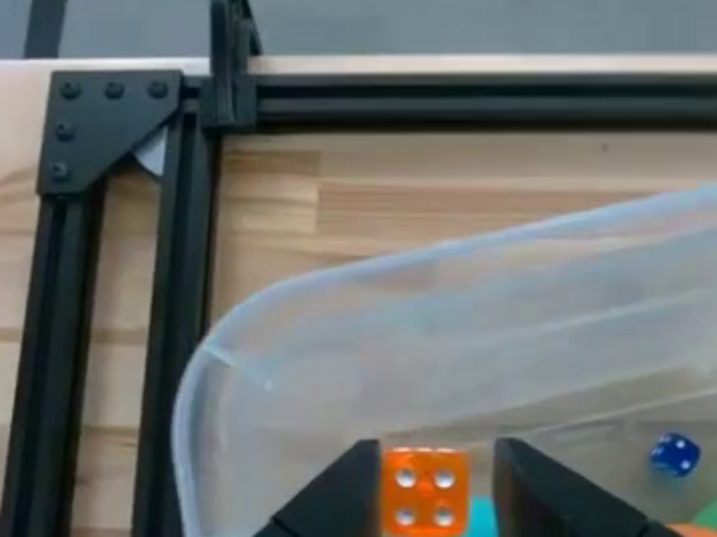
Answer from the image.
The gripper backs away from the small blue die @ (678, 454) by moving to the left.
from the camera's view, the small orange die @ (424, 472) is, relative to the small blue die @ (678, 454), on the left.
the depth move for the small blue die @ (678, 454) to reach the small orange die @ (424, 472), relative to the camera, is closer
